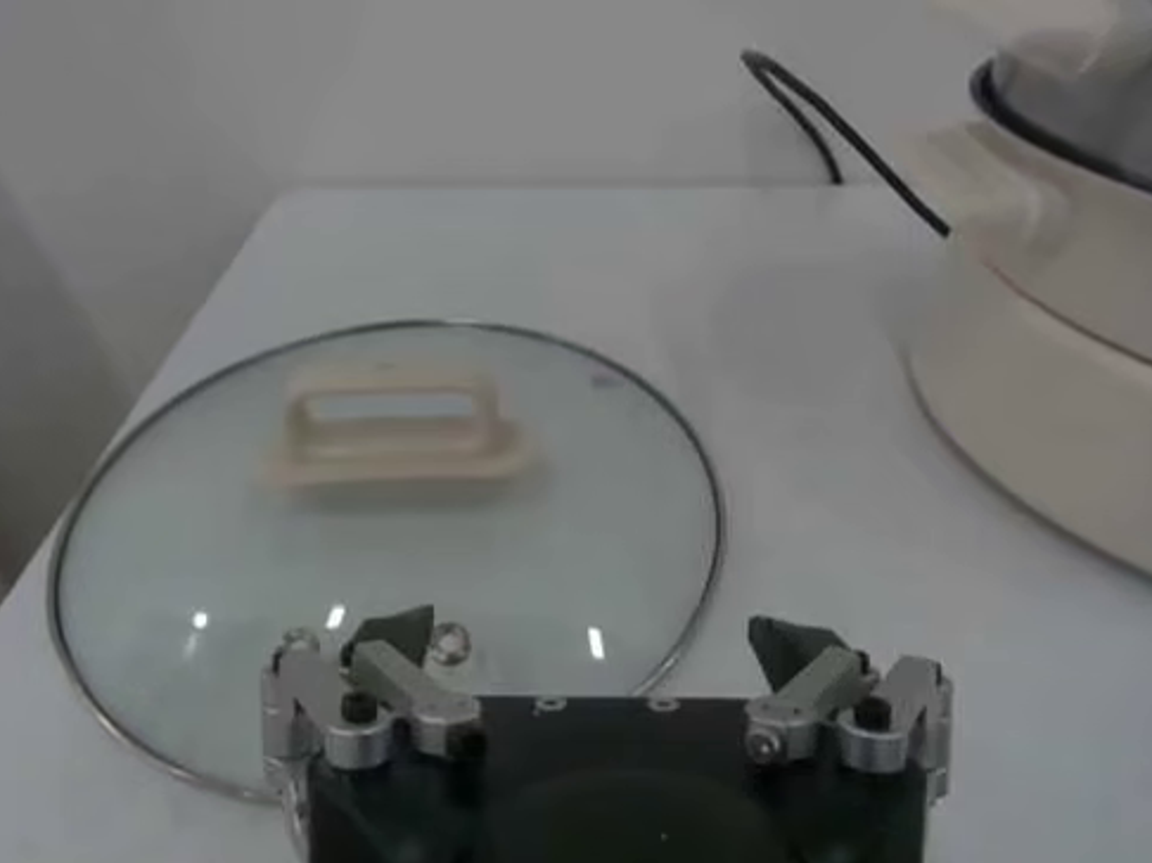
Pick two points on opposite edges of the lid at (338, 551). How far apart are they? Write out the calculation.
True span ≈ 27.8 cm
Edges: (52, 630), (701, 453)
Span in pixels = √((701 - 52)² + (630 - 453)²) = 673 px
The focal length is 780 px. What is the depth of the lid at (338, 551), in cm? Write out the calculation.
Depth = focal length · true span / span in pixels = 780 · 27.8 / 673 = 32.2 cm
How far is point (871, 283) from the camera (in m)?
0.512
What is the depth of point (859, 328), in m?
0.468
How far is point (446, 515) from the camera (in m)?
0.337
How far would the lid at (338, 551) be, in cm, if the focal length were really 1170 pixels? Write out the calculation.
Depth = focal length · true span / span in pixels = 1170 · 27.8 / 673 = 48.3 cm
